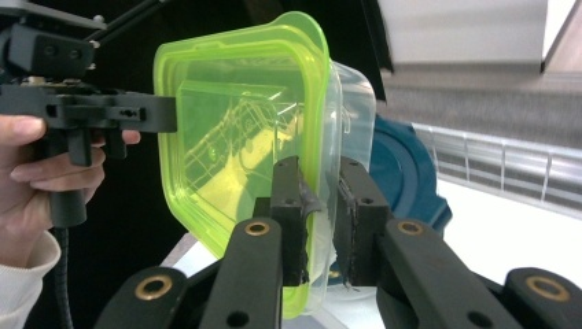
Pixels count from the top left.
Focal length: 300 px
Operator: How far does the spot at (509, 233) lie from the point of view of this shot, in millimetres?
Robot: Around 378 millimetres.
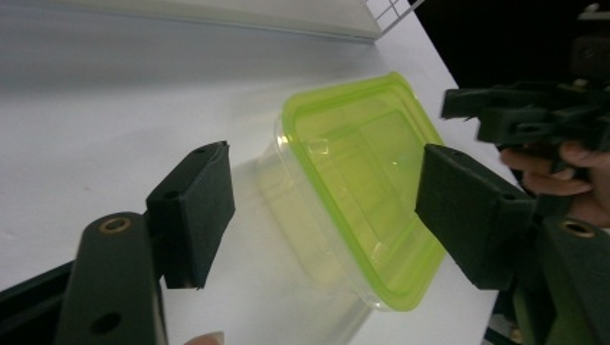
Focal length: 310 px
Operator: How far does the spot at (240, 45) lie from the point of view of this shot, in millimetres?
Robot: Around 214 millimetres.
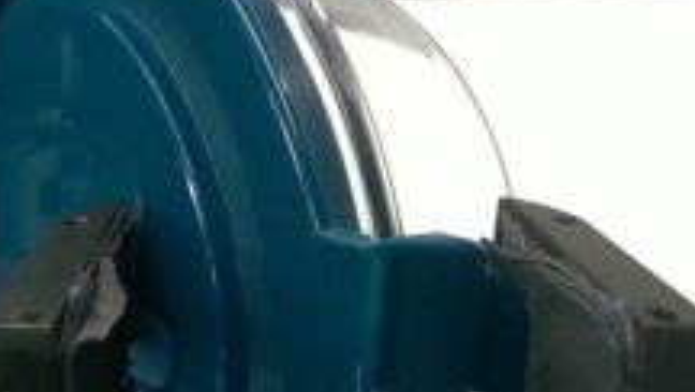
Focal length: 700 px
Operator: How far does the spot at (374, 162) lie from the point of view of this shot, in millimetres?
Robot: Around 80 millimetres.
